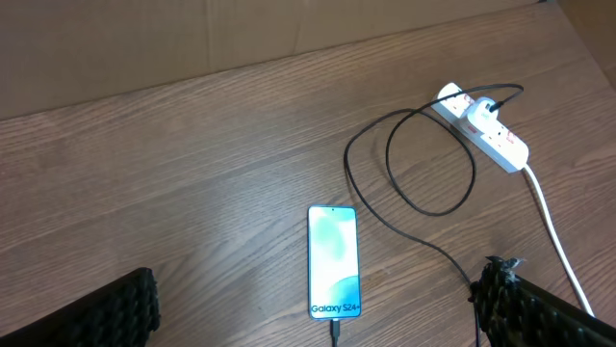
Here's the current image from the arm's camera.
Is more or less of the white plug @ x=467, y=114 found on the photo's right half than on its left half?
more
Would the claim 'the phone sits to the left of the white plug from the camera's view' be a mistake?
no
